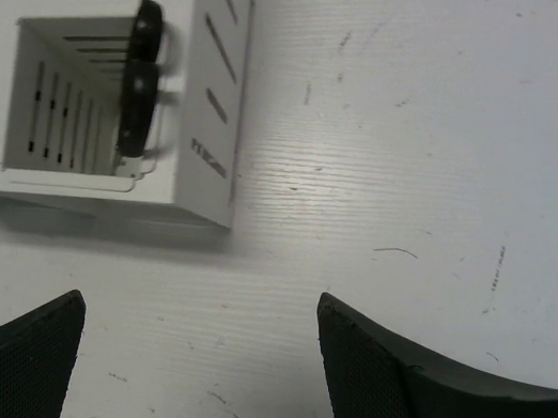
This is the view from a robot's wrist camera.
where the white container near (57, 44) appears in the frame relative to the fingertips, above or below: above
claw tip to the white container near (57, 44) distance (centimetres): 16.9
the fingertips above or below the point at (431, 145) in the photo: below
